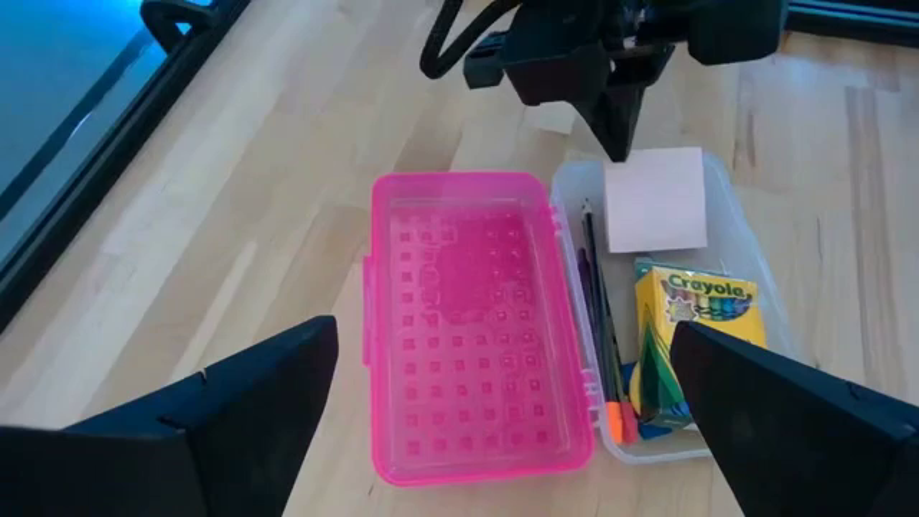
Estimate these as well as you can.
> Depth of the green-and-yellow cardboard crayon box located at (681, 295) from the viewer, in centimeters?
29.9 centimeters
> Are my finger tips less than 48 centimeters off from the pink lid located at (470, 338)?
yes
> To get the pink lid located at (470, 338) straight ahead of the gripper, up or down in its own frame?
down
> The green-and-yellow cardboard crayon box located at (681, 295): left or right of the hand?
right
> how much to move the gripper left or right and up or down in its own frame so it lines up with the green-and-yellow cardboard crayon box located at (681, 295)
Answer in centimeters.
13.0 centimeters right / 6.6 centimeters down
